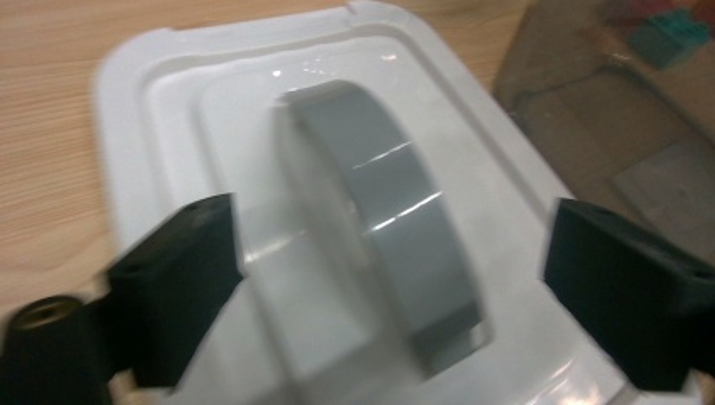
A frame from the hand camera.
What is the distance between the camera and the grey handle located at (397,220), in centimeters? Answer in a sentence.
The distance from the camera to the grey handle located at (397,220) is 9.8 cm.
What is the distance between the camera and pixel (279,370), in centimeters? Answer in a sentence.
The distance from the camera to pixel (279,370) is 11.9 cm.
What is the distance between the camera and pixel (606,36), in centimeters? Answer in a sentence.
The distance from the camera to pixel (606,36) is 24.4 cm.
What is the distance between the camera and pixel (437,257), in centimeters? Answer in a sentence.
The distance from the camera to pixel (437,257) is 9.9 cm.
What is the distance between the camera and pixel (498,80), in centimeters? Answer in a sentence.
The distance from the camera to pixel (498,80) is 20.5 cm.
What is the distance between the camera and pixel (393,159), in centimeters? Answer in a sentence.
The distance from the camera to pixel (393,159) is 10.4 cm.
